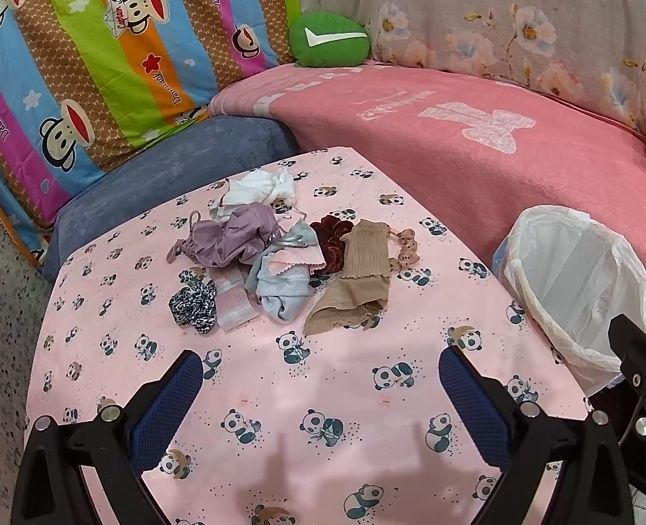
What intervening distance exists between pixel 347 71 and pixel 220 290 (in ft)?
3.067

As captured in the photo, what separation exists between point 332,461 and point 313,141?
2.214 ft

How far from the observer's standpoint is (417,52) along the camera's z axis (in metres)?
0.896

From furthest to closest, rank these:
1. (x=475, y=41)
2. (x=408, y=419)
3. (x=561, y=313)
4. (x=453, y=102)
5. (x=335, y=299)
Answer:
1. (x=475, y=41)
2. (x=453, y=102)
3. (x=561, y=313)
4. (x=335, y=299)
5. (x=408, y=419)

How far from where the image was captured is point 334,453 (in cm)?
18.8

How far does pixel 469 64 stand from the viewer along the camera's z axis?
0.780 metres

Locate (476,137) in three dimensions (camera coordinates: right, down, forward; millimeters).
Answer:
(267, -217, 420)

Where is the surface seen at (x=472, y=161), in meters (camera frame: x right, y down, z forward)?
(0.244, -0.166, 0.410)

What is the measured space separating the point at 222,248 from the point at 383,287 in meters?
0.161

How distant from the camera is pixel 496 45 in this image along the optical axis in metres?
0.643

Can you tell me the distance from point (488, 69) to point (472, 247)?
78.0 centimetres

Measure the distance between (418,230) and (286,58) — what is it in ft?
3.700

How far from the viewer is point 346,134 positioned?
57.9 centimetres

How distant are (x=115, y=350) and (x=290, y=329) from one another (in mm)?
225

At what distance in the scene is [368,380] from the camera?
228 millimetres

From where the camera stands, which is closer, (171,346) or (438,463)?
(438,463)

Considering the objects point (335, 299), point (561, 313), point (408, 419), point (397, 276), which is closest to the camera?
point (408, 419)

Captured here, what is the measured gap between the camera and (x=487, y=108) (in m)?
0.538

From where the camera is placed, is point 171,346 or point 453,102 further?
point 453,102

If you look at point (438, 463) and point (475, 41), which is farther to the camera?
point (475, 41)

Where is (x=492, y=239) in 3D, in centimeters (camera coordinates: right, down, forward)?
(29.8, -4.2, 44.8)

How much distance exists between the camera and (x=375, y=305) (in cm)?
27.5

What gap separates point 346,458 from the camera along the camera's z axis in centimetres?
18.4
